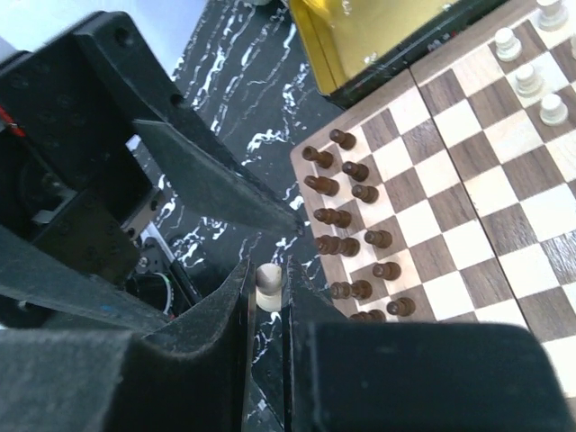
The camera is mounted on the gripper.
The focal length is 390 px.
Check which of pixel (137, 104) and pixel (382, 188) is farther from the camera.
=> Pixel (382, 188).
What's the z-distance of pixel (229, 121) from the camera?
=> About 20.6 inches.
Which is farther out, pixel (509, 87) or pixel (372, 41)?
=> Pixel (372, 41).
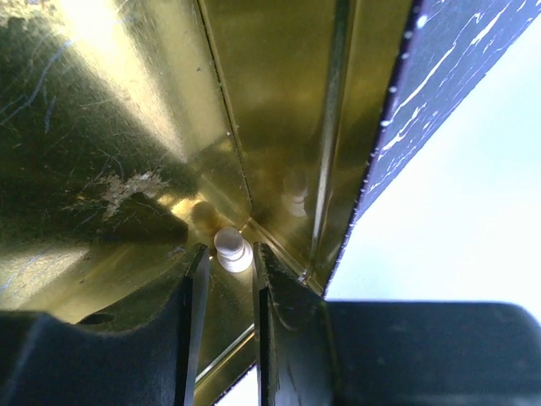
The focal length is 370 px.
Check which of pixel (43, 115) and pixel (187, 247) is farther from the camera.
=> Pixel (187, 247).
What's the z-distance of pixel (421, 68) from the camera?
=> About 8.8 inches.
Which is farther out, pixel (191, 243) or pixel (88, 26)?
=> Pixel (191, 243).
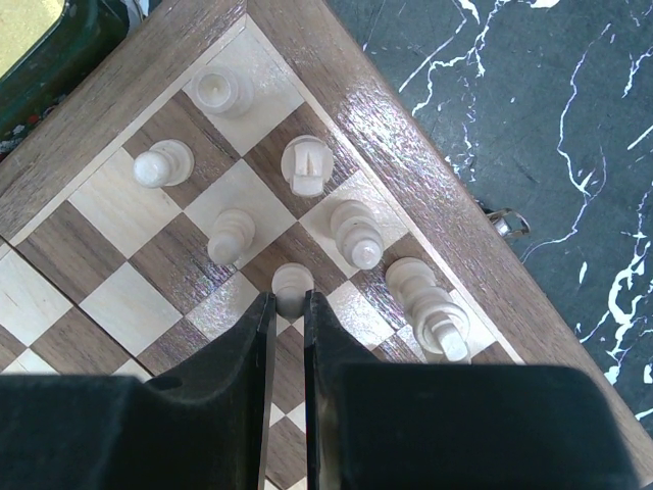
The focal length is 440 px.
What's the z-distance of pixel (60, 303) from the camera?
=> About 6.6 inches.
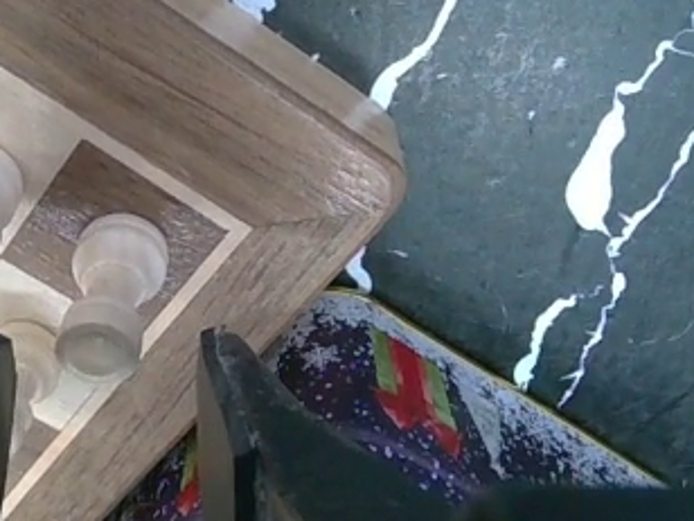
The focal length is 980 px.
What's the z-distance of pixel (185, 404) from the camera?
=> About 7.6 inches.
